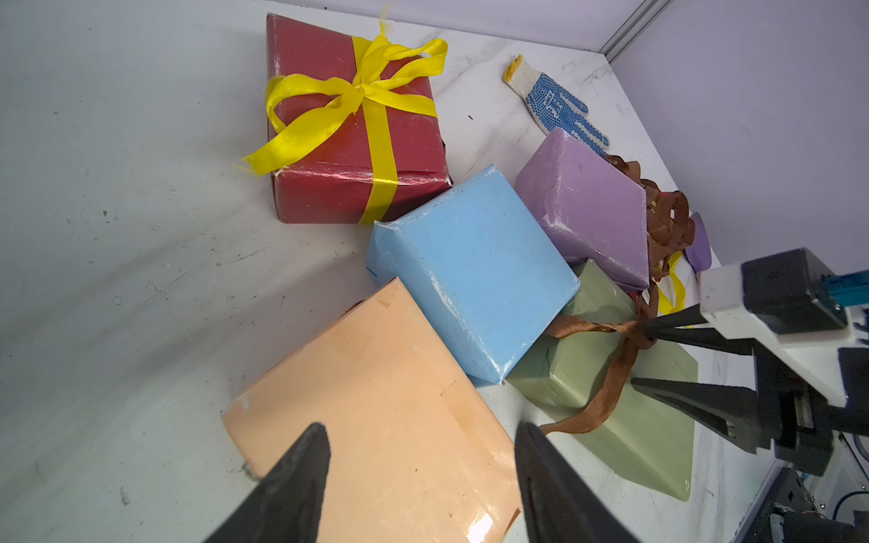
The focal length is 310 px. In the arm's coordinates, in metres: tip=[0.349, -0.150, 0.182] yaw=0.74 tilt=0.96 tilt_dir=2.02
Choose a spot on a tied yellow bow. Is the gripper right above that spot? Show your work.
Tied yellow bow: at (357, 94)
Going straight down, the gripper lands at: (363, 430)
Error right in the picture ≈ -0.030 m
Error up in the picture ≈ 0.210 m
Picture right, in the arm's axes = (cos(yaw), sin(yaw)) = (cos(0.74), sin(0.74)) = (0.738, 0.674)
Picture up, in the arm's axes = (-sin(yaw), cos(yaw)) = (-0.674, 0.738)
Move = error right * picture right + error up * picture up = -0.030 * (0.738, 0.674) + 0.210 * (-0.674, 0.738) = (-0.164, 0.135) m
New position = tip + move = (0.349, -0.150) + (-0.164, 0.135) = (0.185, -0.015) m
Distance to move = sqrt((-0.164)^2 + 0.135^2) = 0.212 m
Lined up (within 0.02 m)? 0.212 >= 0.02, so no
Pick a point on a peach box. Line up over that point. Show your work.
Peach box: at (375, 399)
Going straight down, the gripper lands at: (363, 430)
Error right in the picture ≈ 0.006 m
Error up in the picture ≈ 0.015 m
Picture right, in the arm's axes = (cos(yaw), sin(yaw)) = (cos(0.74), sin(0.74)) = (0.738, 0.674)
Picture up, in the arm's axes = (-sin(yaw), cos(yaw)) = (-0.674, 0.738)
Move = error right * picture right + error up * picture up = 0.006 * (0.738, 0.674) + 0.015 * (-0.674, 0.738) = (-0.006, 0.015) m
New position = tip + move = (0.349, -0.150) + (-0.006, 0.015) = (0.343, -0.135) m
Distance to move = sqrt((-0.006)^2 + 0.015^2) = 0.016 m
Lined up already (within 0.02 m)? 0.016 < 0.02, so yes
